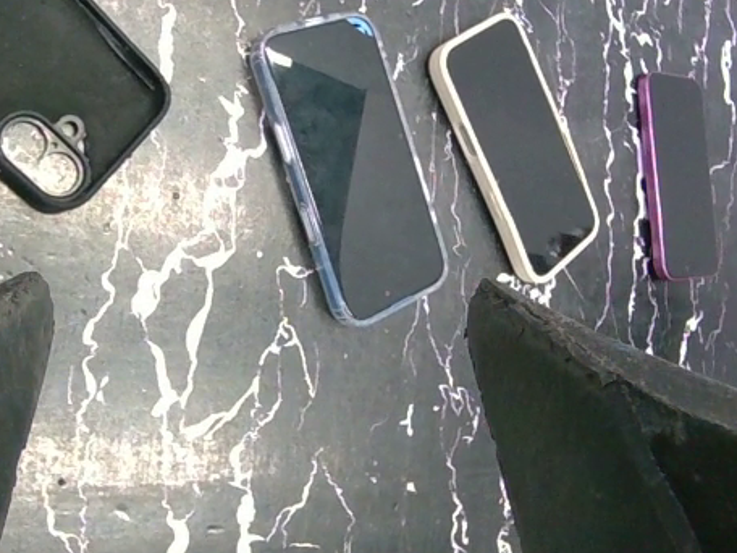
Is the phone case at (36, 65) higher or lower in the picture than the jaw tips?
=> higher
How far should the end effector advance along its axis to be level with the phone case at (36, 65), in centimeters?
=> roughly 14.1 centimetres
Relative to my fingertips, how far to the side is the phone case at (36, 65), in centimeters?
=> left: 9.1 centimetres
